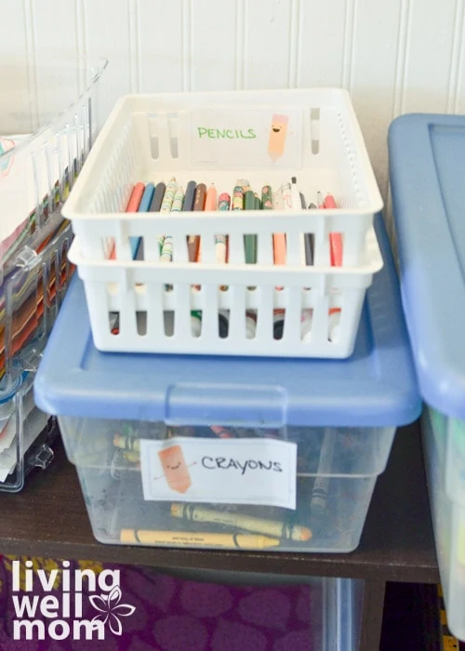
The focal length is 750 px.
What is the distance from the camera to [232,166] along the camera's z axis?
0.82m

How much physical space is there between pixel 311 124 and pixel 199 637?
63 cm

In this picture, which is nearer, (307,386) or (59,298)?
(307,386)

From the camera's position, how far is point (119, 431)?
1.99 ft

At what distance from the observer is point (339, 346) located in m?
0.57

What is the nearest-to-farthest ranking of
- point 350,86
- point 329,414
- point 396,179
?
point 329,414 → point 396,179 → point 350,86

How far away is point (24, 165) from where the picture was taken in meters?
0.69

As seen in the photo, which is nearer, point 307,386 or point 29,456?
point 307,386

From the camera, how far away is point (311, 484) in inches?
24.7

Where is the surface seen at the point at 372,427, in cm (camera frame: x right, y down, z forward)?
(11, 8, 57)

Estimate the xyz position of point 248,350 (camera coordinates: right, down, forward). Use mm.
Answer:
(12, 19, 573)

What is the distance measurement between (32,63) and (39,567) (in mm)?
617

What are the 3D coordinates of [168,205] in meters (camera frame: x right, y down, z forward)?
(-0.06, -0.12, 0.72)

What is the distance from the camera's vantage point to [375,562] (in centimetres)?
64

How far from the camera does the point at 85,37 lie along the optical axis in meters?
0.85

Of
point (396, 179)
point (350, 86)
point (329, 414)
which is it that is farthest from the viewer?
point (350, 86)

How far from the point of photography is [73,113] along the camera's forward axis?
0.76m

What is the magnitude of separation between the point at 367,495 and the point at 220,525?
0.13 metres

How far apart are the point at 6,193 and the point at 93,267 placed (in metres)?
0.19

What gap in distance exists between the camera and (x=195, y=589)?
94cm

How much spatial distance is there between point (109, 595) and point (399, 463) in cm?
43

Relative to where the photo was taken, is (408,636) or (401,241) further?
(408,636)

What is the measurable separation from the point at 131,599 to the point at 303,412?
20.5 inches
